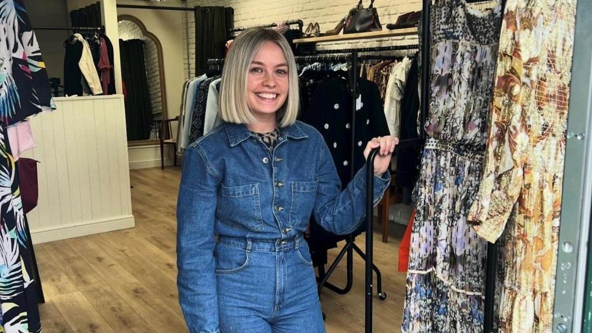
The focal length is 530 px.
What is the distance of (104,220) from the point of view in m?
4.61

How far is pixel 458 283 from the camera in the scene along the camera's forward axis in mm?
1589

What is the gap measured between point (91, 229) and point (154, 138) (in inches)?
140

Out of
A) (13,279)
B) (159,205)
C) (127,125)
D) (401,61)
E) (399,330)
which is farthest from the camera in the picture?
(127,125)

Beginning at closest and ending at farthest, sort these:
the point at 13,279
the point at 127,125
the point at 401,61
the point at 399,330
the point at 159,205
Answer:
1. the point at 13,279
2. the point at 399,330
3. the point at 401,61
4. the point at 159,205
5. the point at 127,125

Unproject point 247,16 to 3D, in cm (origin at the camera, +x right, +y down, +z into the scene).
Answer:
(-63, -194, 687)

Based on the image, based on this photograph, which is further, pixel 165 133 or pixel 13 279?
pixel 165 133

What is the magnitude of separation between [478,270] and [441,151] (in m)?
0.36

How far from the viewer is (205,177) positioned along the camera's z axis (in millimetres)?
1445

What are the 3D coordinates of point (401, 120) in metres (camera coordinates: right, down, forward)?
(0.78, -0.34, 3.95)

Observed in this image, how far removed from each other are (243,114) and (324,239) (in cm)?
159

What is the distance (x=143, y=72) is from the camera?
774cm

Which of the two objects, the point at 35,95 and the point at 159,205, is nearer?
the point at 35,95

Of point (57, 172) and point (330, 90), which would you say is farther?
point (57, 172)

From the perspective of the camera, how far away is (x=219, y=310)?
147 cm

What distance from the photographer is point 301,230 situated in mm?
1570

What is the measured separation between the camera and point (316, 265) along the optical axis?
3135 millimetres

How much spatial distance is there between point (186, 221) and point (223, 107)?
0.33m

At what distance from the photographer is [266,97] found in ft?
4.84

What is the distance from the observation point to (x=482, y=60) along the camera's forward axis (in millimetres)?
1492

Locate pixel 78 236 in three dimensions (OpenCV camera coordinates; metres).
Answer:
(-1.83, 0.59, 4.49)

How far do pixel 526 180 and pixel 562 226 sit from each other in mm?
312

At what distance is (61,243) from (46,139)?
842mm
